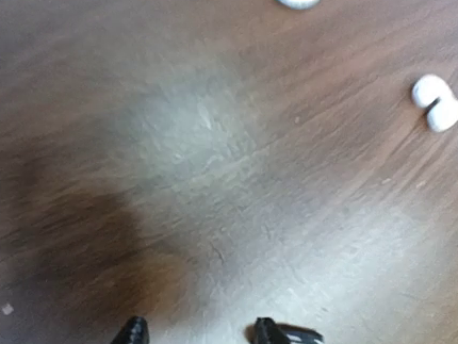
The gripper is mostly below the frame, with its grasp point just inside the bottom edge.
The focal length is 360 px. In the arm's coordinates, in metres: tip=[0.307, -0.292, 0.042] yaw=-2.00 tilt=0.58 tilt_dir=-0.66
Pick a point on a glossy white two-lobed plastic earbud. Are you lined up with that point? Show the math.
Glossy white two-lobed plastic earbud: pixel (430, 92)
Spot straight below the gripper: (186, 298)
Gap right in the picture ≈ 0.118 m
Gap up in the picture ≈ 0.088 m
Picture right, in the arm's axes = (cos(yaw), sin(yaw)) = (cos(-2.00), sin(-2.00)) = (-0.416, -0.909)
Picture up, in the arm's axes = (-sin(yaw), cos(yaw)) = (0.909, -0.416)
Move = gap right × picture right + gap up × picture up = 0.118 × (-0.416, -0.909) + 0.088 × (0.909, -0.416) = (0.031, -0.144) m
New position = tip + move = (0.307, -0.292) + (0.031, -0.144) = (0.338, -0.436) m
Length of the move = √(0.031² + (-0.144)²) = 0.147 m
Lined up (within 0.02 m)? 0.147 ≥ 0.02, so no
